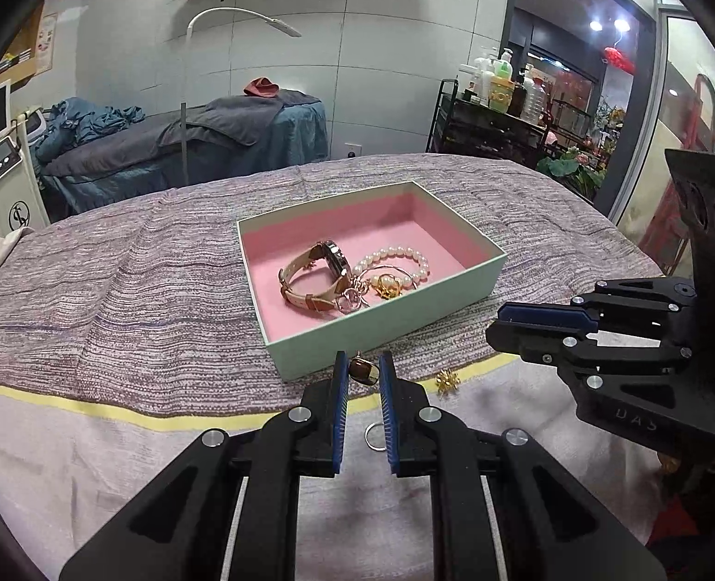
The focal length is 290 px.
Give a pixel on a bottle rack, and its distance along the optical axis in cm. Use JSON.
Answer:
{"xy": [497, 121], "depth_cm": 70.9}

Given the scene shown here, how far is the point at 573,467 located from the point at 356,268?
0.244 meters

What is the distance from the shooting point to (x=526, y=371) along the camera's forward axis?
0.612ft

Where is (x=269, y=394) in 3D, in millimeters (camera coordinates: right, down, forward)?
(-60, 70, 177)

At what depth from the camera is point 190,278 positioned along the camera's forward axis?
243mm

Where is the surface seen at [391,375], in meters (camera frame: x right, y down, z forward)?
(0.013, 0.032, 0.102)

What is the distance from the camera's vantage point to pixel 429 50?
0.914 m

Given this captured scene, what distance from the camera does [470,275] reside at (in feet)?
0.661

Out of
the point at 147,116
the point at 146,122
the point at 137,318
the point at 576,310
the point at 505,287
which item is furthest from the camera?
the point at 147,116

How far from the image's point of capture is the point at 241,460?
0.064 metres

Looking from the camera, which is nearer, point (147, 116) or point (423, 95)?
point (423, 95)

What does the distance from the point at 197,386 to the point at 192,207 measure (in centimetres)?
27.9

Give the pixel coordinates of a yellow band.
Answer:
[131,418]

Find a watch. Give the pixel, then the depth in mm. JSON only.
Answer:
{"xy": [316, 277], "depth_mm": 261}

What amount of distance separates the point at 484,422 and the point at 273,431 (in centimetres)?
14.8

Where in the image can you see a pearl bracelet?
(400, 260)

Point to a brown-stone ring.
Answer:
(364,372)

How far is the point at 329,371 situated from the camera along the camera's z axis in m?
0.194

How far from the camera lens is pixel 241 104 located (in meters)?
0.694

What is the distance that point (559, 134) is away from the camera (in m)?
3.155

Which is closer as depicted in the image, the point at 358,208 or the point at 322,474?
the point at 322,474

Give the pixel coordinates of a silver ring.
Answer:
(375,436)

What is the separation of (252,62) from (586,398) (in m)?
1.639
